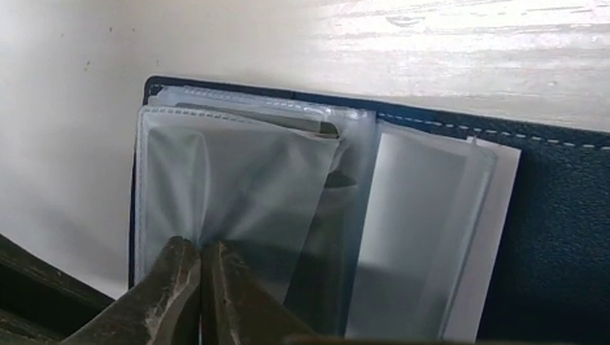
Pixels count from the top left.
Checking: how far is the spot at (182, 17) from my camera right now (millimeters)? About 183 millimeters
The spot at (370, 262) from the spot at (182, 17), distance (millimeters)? About 100 millimeters
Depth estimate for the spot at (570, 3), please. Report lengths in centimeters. About 13.3 centimeters
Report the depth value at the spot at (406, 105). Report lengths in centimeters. About 15.1 centimeters
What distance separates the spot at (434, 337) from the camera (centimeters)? About 14.5 centimeters
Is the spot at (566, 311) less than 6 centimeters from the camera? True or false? False
